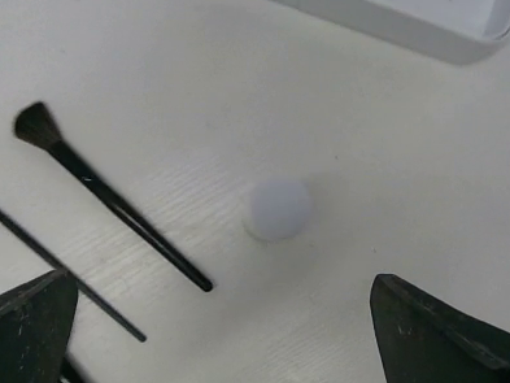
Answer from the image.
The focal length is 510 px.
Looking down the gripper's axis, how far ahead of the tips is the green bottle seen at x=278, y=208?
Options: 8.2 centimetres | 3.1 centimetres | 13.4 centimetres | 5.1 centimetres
13.4 centimetres
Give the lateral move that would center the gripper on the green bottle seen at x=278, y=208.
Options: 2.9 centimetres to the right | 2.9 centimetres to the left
2.9 centimetres to the right
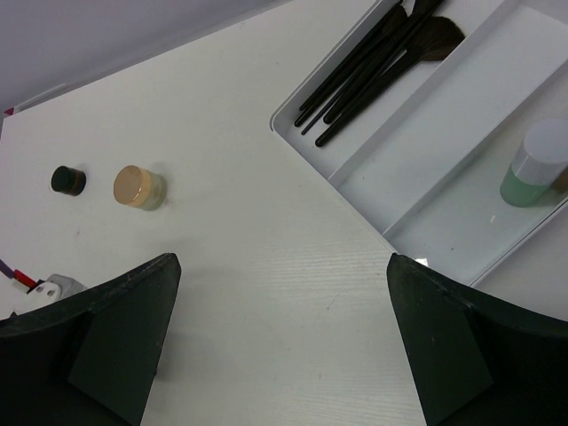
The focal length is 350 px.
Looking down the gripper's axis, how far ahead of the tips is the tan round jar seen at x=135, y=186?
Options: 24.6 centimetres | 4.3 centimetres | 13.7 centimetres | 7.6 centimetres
24.6 centimetres
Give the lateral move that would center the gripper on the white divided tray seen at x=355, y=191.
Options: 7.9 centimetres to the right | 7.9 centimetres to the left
7.9 centimetres to the right
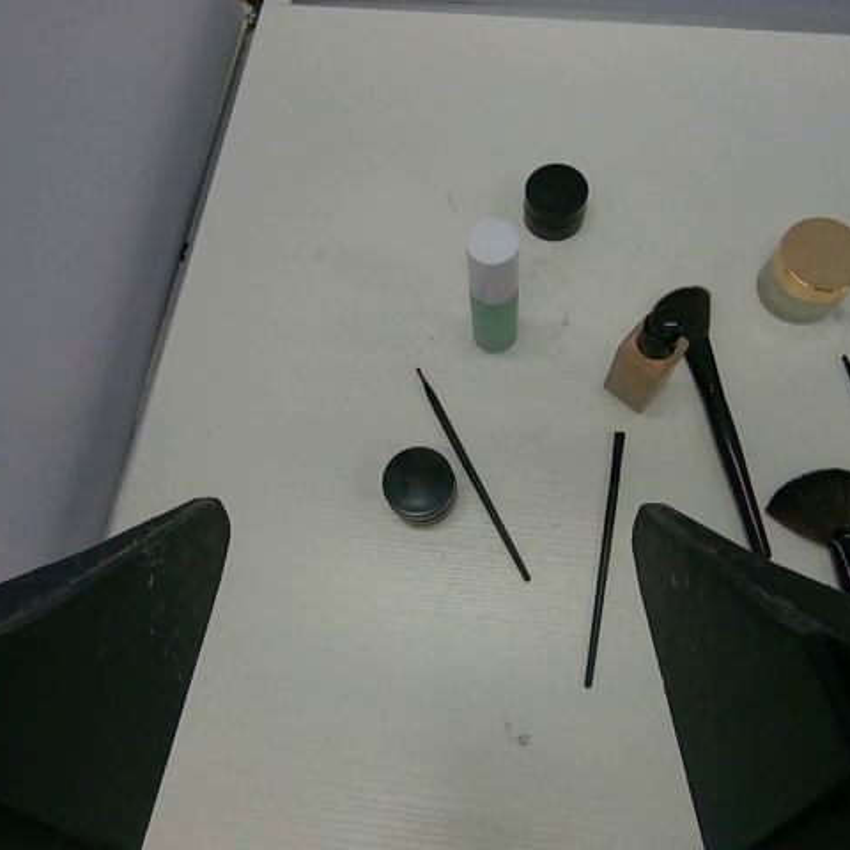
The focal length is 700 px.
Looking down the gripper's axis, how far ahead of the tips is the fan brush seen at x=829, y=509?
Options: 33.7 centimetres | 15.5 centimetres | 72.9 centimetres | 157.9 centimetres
15.5 centimetres
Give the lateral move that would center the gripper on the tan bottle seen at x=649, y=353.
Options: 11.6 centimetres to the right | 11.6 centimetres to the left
11.6 centimetres to the right
